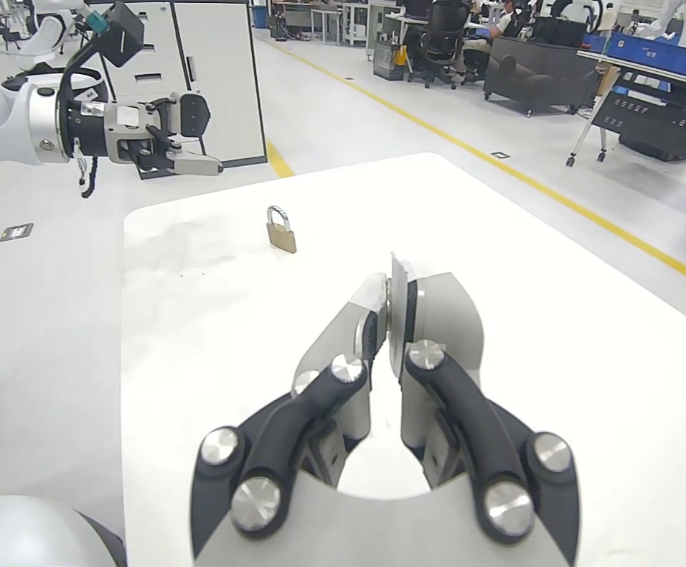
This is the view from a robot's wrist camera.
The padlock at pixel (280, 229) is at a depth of 466 millimeters.
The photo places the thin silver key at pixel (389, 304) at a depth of 111 millimeters.
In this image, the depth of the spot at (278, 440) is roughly 71 millimeters.
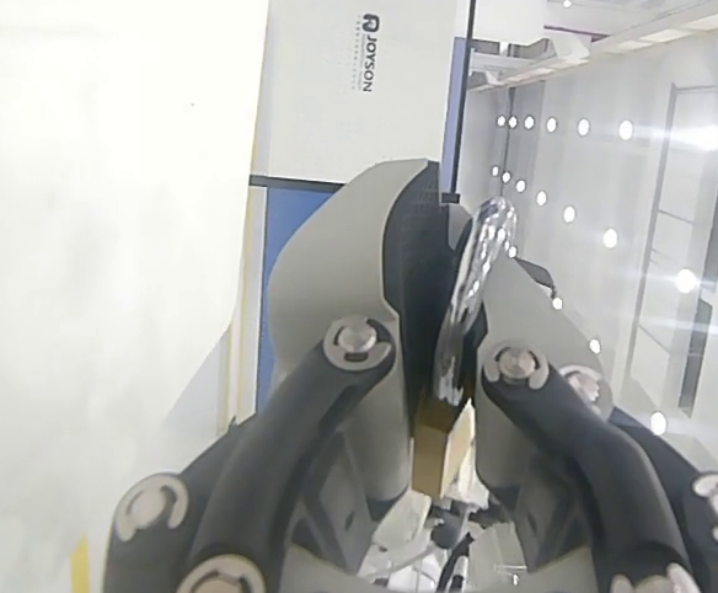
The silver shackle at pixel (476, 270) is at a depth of 111 millimeters.
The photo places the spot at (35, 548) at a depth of 335 millimeters.
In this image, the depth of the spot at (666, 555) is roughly 65 millimeters.
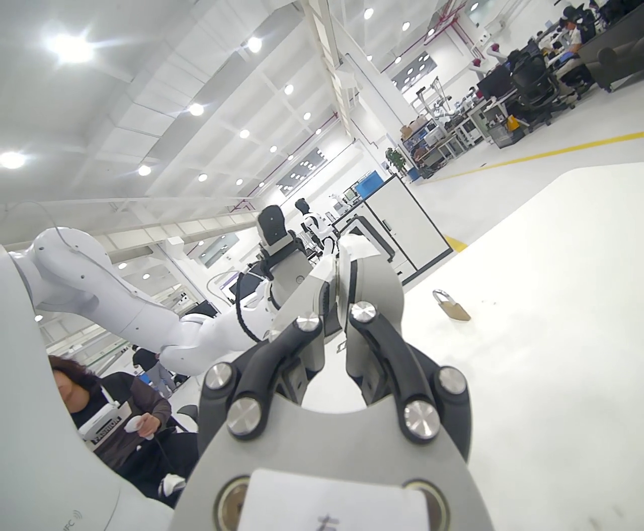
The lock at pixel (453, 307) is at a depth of 389 millimeters.
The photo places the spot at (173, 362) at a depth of 450 millimeters.
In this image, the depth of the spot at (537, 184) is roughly 2069 millimeters.
